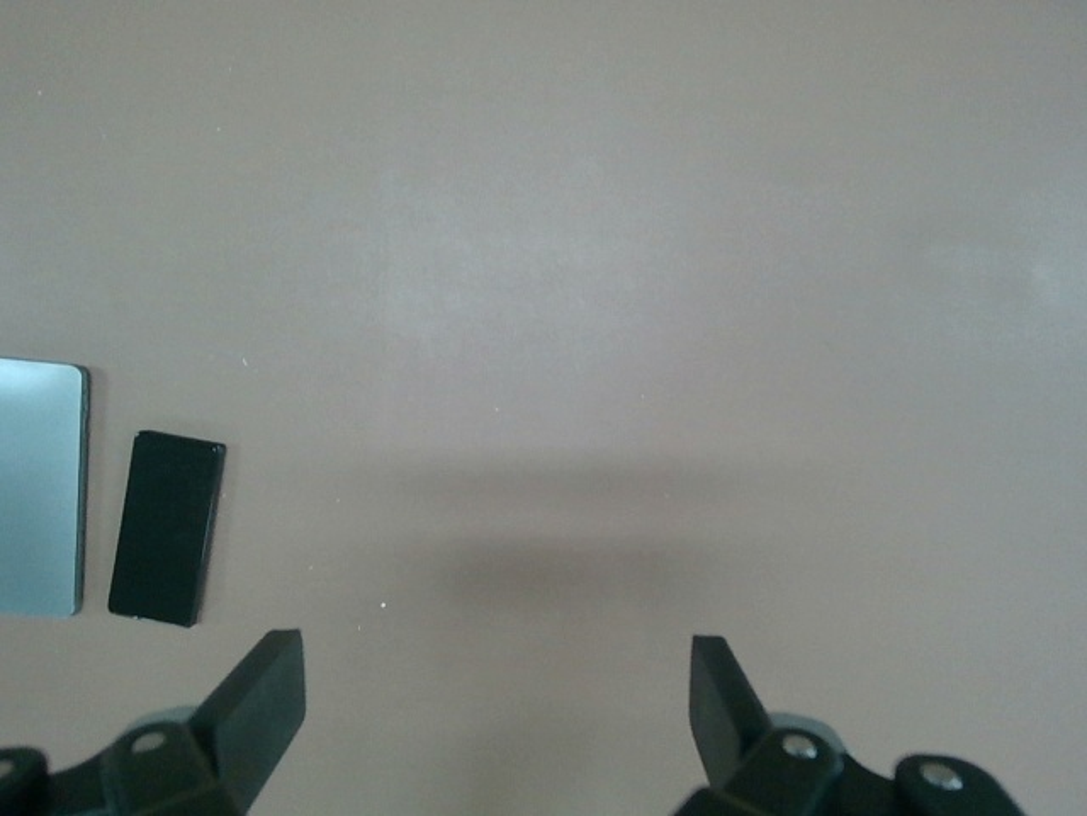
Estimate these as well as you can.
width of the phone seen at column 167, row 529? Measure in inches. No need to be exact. About 3 inches
